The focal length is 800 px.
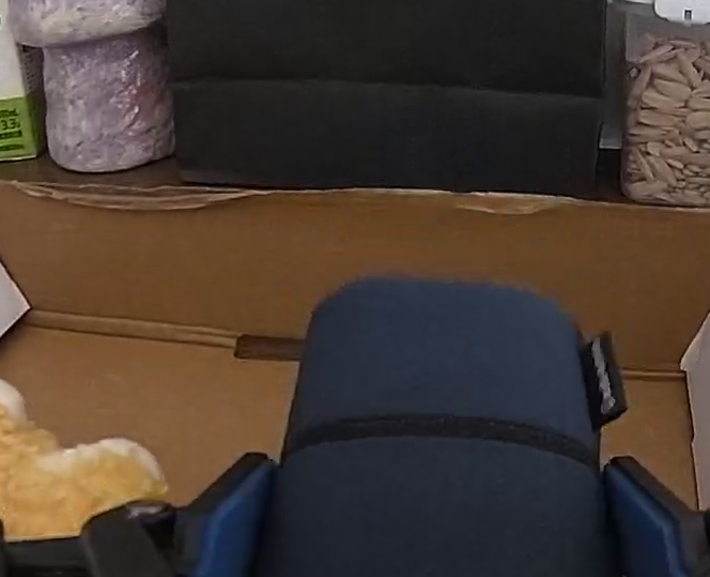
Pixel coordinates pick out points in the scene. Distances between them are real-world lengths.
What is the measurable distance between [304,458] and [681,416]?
0.180 metres

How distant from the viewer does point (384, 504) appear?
0.376ft

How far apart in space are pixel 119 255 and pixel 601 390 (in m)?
0.226

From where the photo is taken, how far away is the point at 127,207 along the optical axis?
0.991 feet

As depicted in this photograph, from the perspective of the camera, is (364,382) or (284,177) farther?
(284,177)

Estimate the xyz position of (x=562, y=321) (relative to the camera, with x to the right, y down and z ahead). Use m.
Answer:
(0.040, 0.006, 0.151)

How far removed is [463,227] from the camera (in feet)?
0.885

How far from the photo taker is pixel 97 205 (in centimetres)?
30.6

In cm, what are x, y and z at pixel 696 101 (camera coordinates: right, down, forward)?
(17.6, -9.8, 37.9)

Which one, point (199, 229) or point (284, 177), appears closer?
point (199, 229)

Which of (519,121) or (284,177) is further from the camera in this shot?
(284,177)

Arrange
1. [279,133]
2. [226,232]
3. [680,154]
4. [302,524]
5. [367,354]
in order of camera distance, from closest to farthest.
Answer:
[302,524]
[367,354]
[226,232]
[680,154]
[279,133]

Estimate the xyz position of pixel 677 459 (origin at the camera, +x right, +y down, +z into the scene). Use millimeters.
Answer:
(105, 57, 243)

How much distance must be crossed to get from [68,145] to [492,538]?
1.568ft

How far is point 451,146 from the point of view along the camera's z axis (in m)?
0.428

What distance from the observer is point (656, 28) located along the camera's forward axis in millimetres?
369

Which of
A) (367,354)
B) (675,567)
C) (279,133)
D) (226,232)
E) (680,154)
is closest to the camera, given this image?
(675,567)

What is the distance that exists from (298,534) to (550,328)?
62 millimetres

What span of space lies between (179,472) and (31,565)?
0.178 metres

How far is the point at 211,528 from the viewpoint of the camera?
102 mm

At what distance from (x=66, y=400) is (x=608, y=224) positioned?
213 mm

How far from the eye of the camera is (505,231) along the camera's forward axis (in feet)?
0.877

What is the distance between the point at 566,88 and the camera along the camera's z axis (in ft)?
1.287
